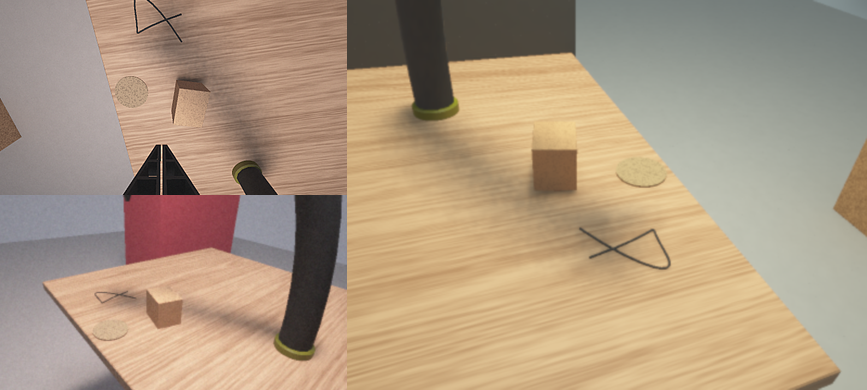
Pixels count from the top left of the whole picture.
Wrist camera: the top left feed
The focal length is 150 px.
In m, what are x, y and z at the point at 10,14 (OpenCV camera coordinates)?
(-1.153, -0.589, 0.959)

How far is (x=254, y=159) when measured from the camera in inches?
19.59

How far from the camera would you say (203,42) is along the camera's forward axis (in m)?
0.36

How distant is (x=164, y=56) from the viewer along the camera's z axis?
36.1cm

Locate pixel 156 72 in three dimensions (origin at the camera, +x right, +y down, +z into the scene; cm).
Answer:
(-4.6, -6.4, 37.3)

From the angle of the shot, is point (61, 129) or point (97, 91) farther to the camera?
point (61, 129)

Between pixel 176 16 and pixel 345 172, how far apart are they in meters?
0.76

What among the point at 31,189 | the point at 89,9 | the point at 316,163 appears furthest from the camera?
the point at 31,189

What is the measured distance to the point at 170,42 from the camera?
351mm

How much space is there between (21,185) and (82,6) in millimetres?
1940

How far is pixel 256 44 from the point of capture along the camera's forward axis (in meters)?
0.37

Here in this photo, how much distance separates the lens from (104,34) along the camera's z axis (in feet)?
1.09

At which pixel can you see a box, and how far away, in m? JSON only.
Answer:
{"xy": [189, 103], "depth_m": 0.326}

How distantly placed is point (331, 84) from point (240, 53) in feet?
0.91

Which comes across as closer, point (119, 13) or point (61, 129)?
point (119, 13)

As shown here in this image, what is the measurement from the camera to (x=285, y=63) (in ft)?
1.28

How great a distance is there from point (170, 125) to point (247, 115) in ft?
0.73

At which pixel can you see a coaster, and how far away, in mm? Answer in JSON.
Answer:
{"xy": [131, 91], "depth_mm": 382}

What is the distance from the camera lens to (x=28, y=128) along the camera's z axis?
4.170ft
